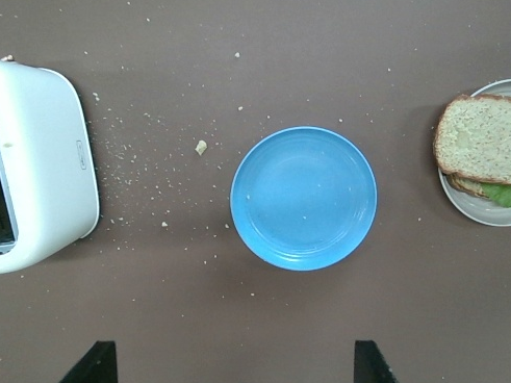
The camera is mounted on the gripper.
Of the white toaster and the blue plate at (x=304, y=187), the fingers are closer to the white toaster.
